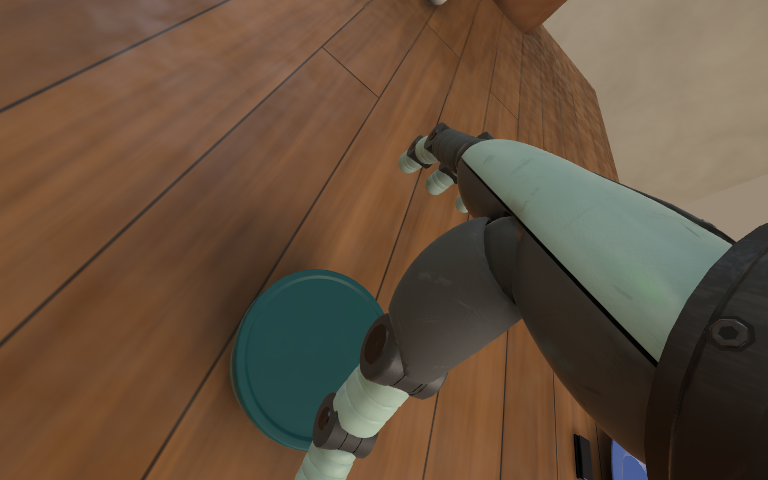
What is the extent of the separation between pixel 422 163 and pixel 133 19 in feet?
1.00

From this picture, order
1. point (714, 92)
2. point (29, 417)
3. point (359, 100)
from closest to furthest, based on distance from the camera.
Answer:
point (29, 417) < point (359, 100) < point (714, 92)

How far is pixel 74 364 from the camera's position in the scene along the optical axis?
0.600 feet

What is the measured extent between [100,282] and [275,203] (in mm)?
138

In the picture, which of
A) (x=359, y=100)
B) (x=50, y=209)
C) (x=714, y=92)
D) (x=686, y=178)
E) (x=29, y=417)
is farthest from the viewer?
(x=686, y=178)

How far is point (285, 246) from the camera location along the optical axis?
0.942 feet

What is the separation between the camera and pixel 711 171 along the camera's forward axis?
2.82m

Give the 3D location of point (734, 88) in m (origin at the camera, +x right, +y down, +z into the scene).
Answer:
(2.573, -1.112, 2.352)

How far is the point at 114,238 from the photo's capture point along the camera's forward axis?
0.710 ft

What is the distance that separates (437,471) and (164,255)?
11.45 inches

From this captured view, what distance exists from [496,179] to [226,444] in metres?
0.23

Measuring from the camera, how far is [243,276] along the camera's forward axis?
25.6 centimetres

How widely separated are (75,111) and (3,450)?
8.41 inches

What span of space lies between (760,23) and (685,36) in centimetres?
37.6

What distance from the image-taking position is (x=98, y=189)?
0.22 meters

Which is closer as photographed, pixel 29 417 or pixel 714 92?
pixel 29 417

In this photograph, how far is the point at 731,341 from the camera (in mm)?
35

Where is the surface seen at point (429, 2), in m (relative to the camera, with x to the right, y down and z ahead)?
(0.103, -0.536, 0.723)

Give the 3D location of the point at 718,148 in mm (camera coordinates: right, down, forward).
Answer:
(2791, -764, 2673)

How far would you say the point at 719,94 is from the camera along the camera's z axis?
7.884ft

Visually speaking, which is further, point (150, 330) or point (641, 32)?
point (641, 32)

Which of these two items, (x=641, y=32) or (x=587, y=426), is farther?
(x=641, y=32)

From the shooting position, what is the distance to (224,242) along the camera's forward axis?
258 millimetres
